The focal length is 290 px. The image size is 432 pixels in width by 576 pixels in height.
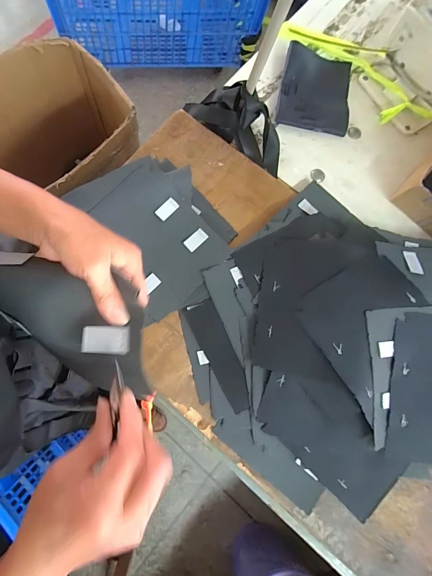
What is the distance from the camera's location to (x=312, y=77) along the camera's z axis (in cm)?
56.3

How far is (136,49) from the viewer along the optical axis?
1.25m

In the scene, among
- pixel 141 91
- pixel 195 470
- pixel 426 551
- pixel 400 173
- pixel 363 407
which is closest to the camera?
pixel 363 407

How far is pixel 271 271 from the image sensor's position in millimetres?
466

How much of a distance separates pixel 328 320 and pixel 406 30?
49.5cm

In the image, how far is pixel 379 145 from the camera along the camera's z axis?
1.889 ft

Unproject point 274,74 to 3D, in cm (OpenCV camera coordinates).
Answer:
(10.6, -41.7, 56.4)

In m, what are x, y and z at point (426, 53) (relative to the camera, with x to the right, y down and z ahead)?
(0.328, -0.381, 0.509)

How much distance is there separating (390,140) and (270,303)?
397mm

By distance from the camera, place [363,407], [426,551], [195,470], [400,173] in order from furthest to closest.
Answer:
[195,470], [400,173], [426,551], [363,407]

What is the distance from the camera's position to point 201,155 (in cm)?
50.1

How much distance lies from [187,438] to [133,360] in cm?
112.8

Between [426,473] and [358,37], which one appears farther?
[358,37]

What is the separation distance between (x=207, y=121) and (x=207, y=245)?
233mm

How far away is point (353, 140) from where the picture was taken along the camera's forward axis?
56.7 centimetres

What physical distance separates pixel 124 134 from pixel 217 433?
2.317ft

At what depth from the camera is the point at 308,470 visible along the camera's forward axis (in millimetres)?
466

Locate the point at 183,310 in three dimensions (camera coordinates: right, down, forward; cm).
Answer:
(-5.7, 3.2, 45.8)

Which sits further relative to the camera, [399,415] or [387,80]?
[387,80]

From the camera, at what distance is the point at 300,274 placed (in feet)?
1.52

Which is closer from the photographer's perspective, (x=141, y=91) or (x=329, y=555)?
(x=329, y=555)

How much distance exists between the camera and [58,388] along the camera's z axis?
1.183 ft

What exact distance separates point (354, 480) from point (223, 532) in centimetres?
95.4
